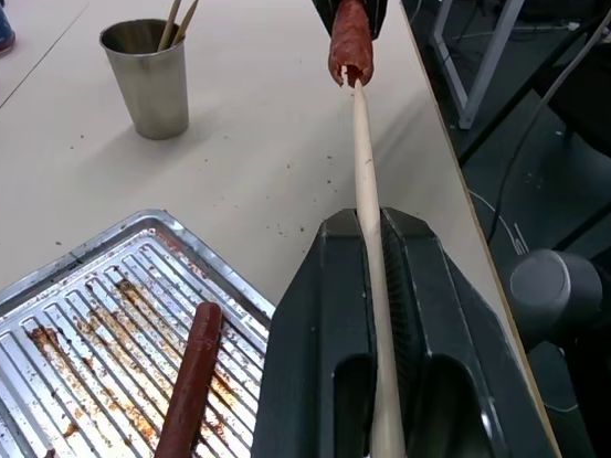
Which would a lidar pulse from the camera bounce back from later: the metal cup or the sausage?
A) the sausage B) the metal cup
Answer:
B)
Which way should the camera pan to push the metal cup out of the frame as quickly as possible: right or left?
A) left B) right
Answer:
B)
Suppose a gust pushed the sausage leftward in the camera's view. Would that bring it nearer to the metal cup side to side?
A) yes B) no
Answer:
A)
